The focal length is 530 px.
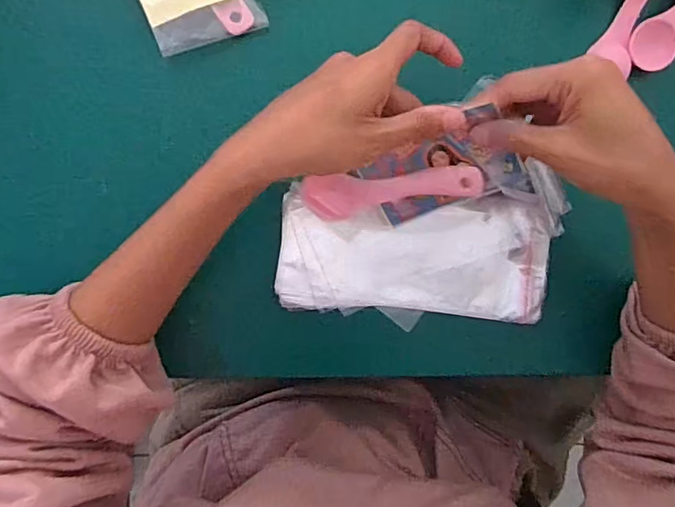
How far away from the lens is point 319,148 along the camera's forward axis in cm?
27.4

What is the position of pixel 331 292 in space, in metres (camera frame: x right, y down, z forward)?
(-0.003, 0.026, 0.357)

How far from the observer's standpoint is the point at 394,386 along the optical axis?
48.4 cm

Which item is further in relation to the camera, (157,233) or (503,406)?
(503,406)

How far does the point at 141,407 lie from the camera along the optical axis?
305mm

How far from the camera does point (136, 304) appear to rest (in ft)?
0.96

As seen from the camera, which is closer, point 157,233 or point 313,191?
point 157,233

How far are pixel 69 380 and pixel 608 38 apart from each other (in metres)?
0.41

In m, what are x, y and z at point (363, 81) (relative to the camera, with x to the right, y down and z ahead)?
(0.014, -0.090, 0.270)

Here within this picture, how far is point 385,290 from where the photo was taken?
36.2 centimetres

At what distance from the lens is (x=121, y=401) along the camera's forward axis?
0.30 metres

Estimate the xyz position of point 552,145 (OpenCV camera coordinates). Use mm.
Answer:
(114, -57, 267)

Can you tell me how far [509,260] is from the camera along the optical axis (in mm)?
364

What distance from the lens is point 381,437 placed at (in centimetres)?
44.2

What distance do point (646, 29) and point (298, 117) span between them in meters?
0.28

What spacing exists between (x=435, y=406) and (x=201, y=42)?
1.143 feet

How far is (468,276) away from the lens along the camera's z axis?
36.7 centimetres

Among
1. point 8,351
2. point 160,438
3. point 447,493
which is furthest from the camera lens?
point 160,438

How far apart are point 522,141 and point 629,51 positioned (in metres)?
0.17

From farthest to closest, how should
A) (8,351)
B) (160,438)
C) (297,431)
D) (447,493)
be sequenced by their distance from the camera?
(160,438) > (297,431) > (447,493) > (8,351)

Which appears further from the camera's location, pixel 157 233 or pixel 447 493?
pixel 447 493

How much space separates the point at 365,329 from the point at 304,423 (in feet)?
0.38

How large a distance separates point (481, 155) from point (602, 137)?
0.07m
